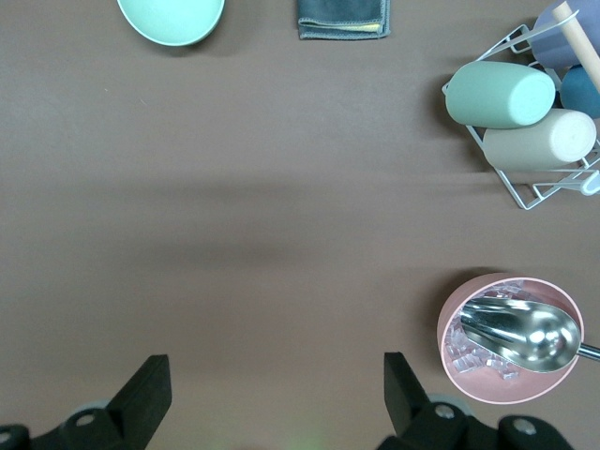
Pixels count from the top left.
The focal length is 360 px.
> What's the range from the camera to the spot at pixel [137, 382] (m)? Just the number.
0.124
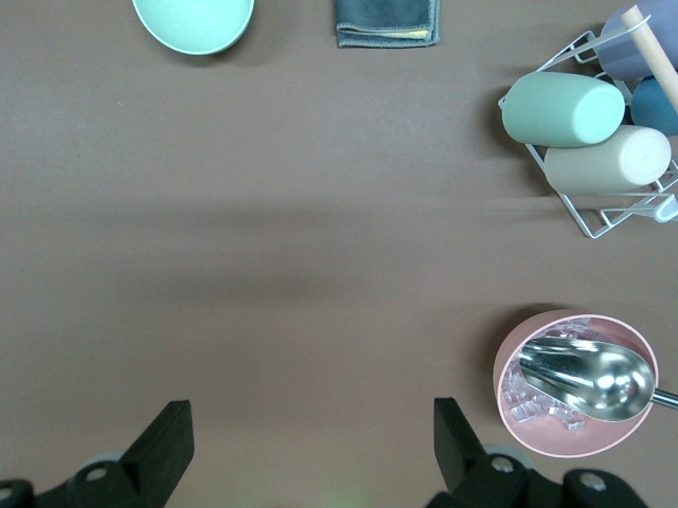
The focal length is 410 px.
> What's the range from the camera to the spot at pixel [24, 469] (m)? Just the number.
0.642
